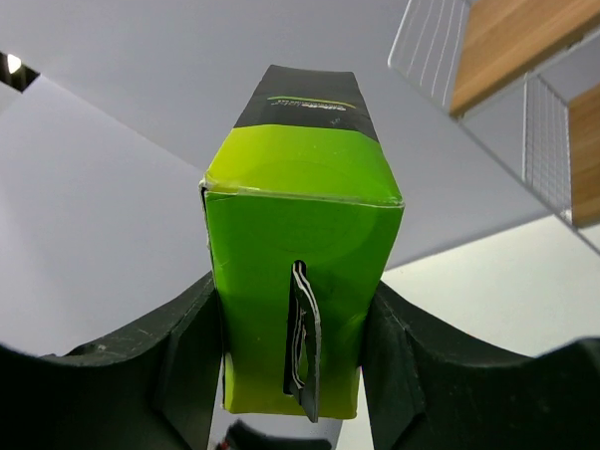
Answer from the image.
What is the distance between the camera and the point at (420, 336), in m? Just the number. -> 0.081
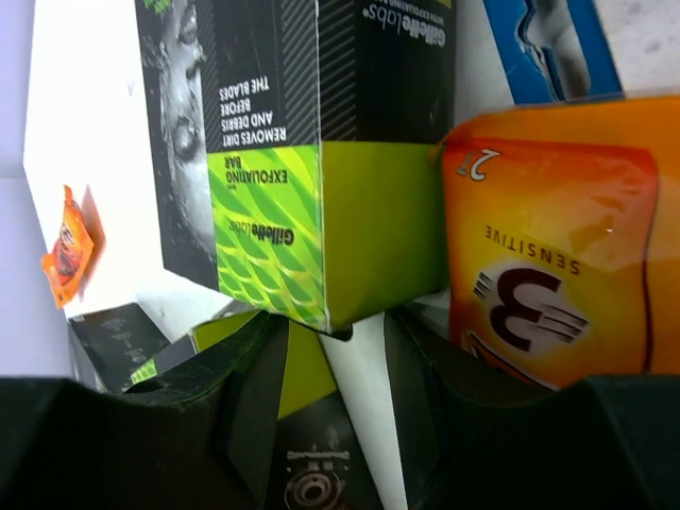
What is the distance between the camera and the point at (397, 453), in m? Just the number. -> 0.162
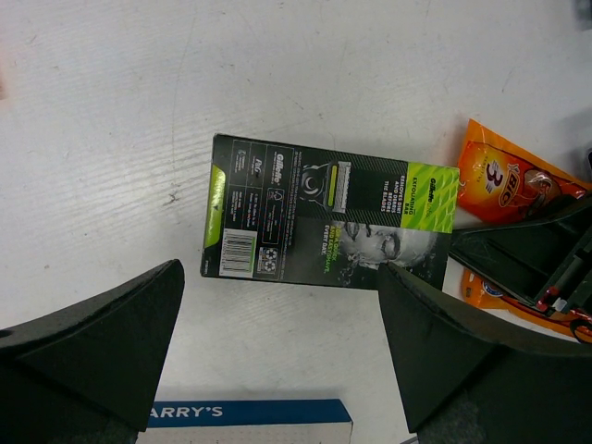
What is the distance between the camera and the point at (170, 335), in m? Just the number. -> 0.135
